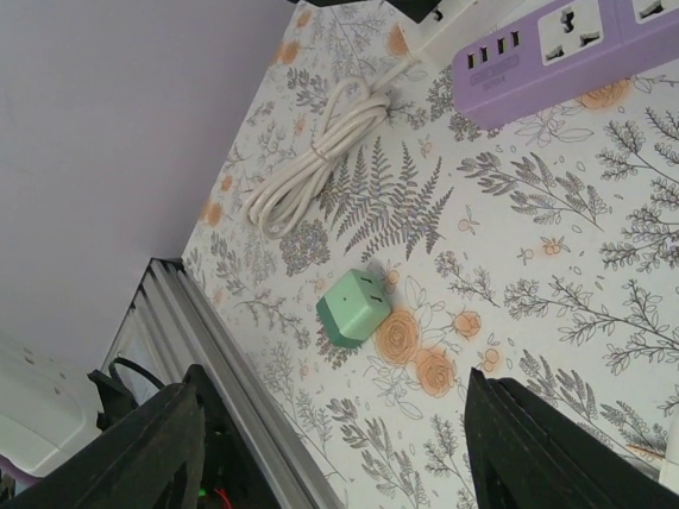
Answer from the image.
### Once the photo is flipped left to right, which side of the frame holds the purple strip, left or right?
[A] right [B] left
B

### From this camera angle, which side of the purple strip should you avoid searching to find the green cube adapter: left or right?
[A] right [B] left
A

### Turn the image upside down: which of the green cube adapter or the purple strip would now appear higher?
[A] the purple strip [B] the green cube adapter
B

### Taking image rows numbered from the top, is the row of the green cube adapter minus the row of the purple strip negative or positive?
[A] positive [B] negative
A

